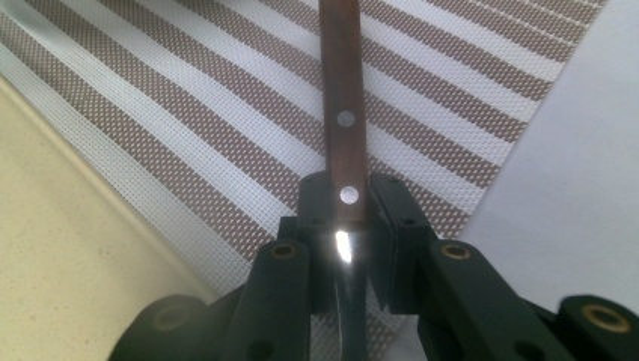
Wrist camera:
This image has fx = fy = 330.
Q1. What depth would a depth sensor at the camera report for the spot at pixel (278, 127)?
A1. 5.0 inches

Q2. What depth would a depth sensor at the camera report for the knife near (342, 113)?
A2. 3.8 inches

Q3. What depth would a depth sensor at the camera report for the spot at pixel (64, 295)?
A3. 4.1 inches

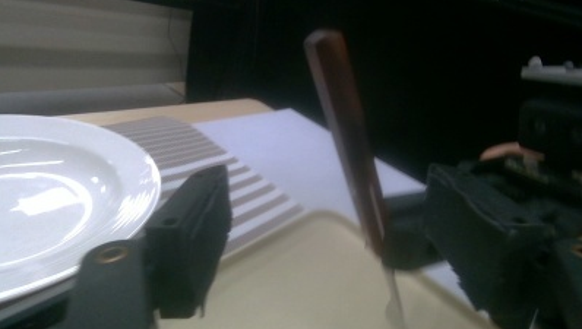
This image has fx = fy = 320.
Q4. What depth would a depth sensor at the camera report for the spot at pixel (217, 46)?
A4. 54.6 inches

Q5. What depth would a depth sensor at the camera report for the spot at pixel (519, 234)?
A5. 2.7 inches

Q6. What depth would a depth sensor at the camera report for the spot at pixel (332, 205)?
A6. 15.2 inches

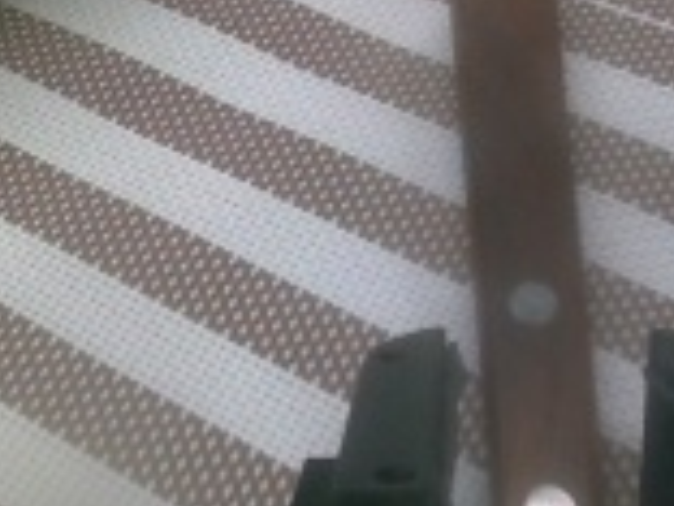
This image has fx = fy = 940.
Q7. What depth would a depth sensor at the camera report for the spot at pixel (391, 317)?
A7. 5.1 inches

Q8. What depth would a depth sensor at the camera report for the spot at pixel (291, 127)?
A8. 5.9 inches

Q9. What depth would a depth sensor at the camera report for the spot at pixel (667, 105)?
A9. 5.5 inches

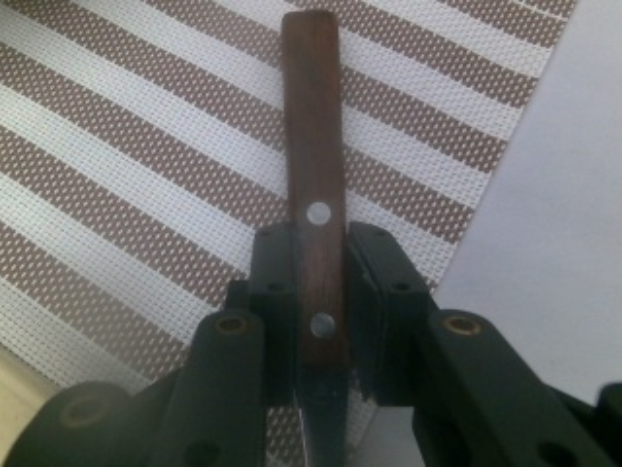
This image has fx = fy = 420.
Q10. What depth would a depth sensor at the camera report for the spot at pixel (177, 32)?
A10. 5.0 inches

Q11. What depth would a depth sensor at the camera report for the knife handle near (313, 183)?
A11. 3.7 inches

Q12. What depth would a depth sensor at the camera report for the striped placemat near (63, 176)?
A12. 4.5 inches

